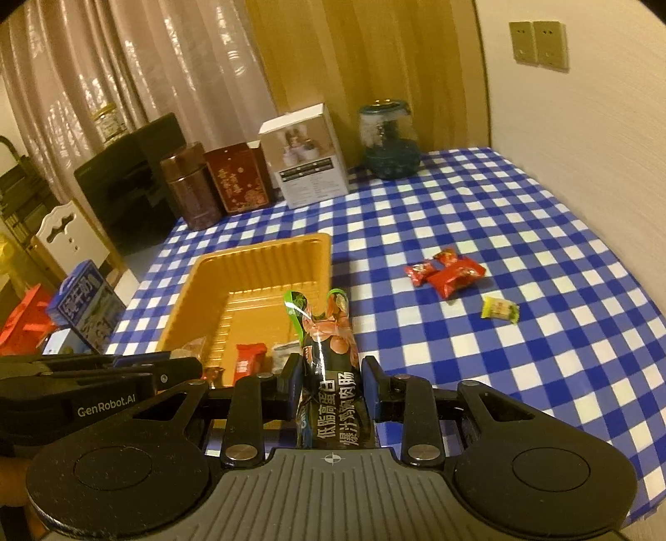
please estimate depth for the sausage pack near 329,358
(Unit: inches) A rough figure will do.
5
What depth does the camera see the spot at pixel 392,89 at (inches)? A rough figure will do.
24
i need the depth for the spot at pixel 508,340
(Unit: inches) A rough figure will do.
12
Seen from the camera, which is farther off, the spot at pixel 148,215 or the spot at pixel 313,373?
spot at pixel 148,215
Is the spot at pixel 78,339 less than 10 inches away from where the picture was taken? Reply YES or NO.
NO
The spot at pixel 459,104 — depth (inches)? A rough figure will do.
24
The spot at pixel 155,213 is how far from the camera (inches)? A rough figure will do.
34
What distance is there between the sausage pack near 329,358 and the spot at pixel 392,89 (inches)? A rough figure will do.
27
